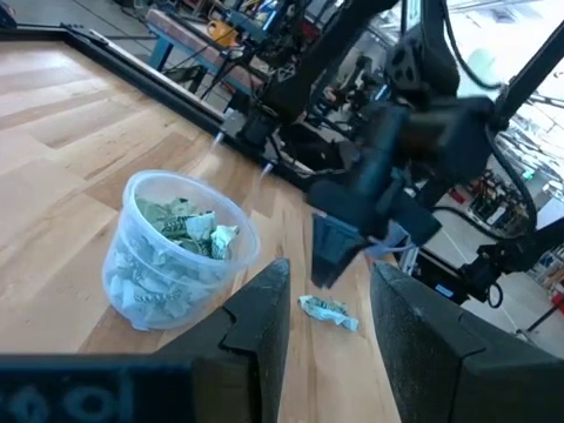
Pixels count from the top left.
From the camera's viewpoint, the farther of point (193, 401) and point (322, 306) is point (322, 306).
By my estimate, point (78, 214) is 348 mm from the camera.
Between point (377, 256) and point (167, 195), the one more in the foreground is point (167, 195).
